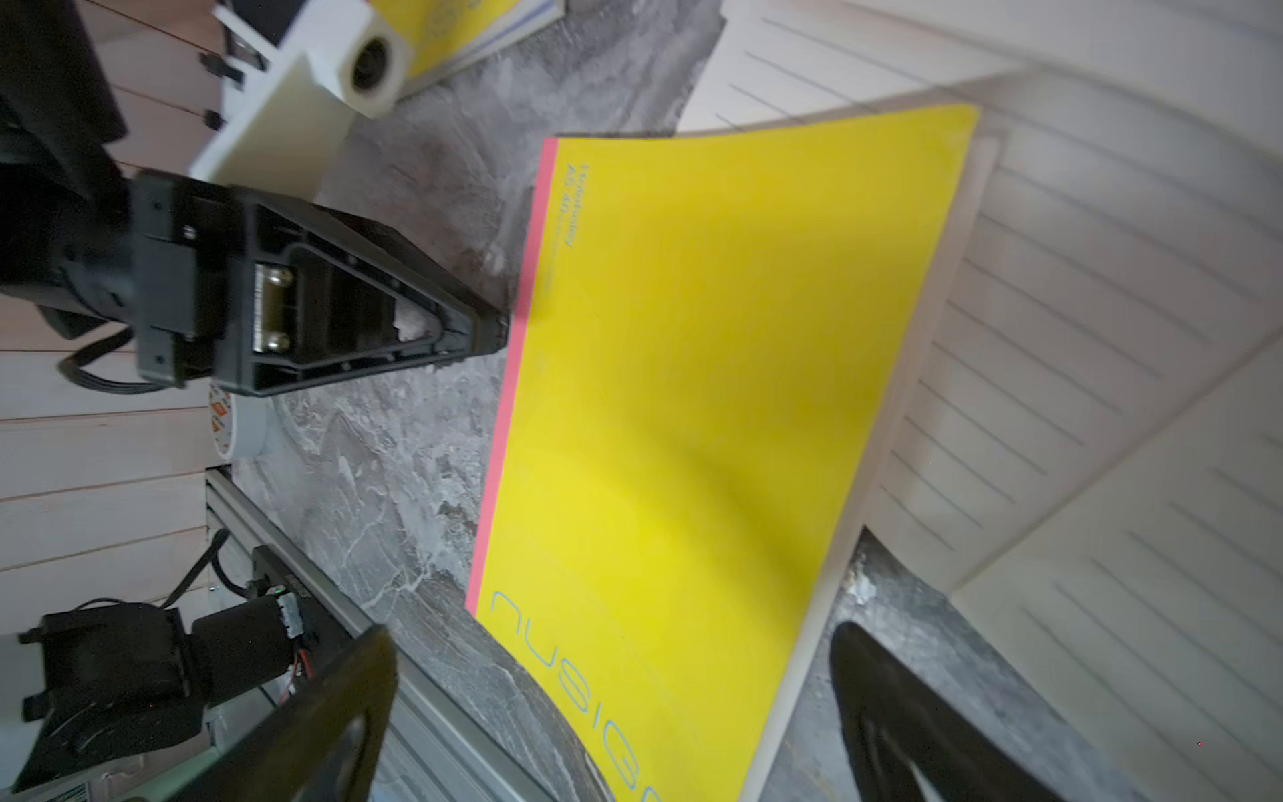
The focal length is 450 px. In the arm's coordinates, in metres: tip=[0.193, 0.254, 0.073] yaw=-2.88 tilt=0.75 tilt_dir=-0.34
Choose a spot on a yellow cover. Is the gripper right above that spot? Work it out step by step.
Yellow cover: at (728, 262)
Where the gripper would land: (733, 557)
Gap right in the picture ≈ -0.003 m
Gap up in the picture ≈ 0.086 m
Picture right, in the arm's axes = (cos(yaw), sin(yaw)) = (cos(-2.88), sin(-2.88)) = (-0.966, -0.259)
Picture up, in the arm's axes = (-sin(yaw), cos(yaw)) = (0.259, -0.966)
Move = gap right × picture right + gap up × picture up = -0.003 × (-0.966, -0.259) + 0.086 × (0.259, -0.966) = (0.025, -0.082) m
Goal = tip + move = (0.193, 0.254) + (0.025, -0.082) = (0.218, 0.172) m
Length of the move = √(0.025² + (-0.082)²) = 0.086 m
Lined up (within 0.02 m)? 0.086 ≥ 0.02, so no
